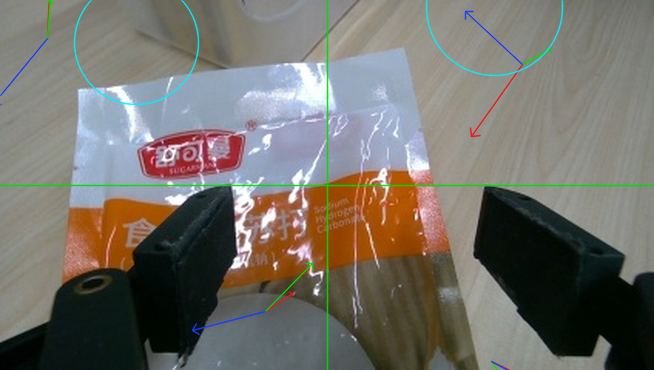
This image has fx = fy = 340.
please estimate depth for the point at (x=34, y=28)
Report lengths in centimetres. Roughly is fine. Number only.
24
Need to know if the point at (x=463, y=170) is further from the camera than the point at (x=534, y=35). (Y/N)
N
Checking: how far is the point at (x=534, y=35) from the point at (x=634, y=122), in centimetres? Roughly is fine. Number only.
10
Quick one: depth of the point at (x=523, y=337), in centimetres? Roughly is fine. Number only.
14
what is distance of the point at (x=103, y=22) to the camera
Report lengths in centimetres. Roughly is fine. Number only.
25
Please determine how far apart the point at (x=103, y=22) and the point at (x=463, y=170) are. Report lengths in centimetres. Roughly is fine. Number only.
27
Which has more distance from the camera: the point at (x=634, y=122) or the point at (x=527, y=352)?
point at (x=634, y=122)
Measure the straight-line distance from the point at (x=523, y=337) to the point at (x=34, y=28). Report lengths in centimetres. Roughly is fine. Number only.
36
